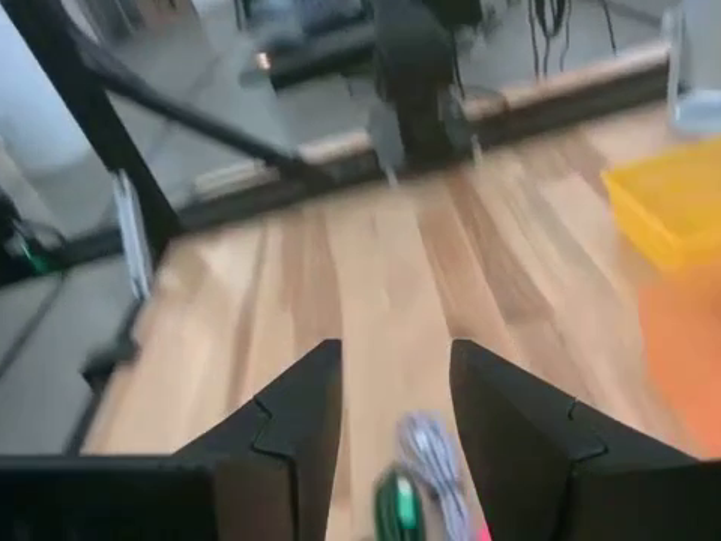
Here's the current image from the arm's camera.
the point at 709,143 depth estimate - 0.399 m.
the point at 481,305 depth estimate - 0.408 m.
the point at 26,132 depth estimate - 3.751 m.
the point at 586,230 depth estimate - 0.444 m.
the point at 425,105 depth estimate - 0.583 m.
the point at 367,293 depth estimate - 0.460 m.
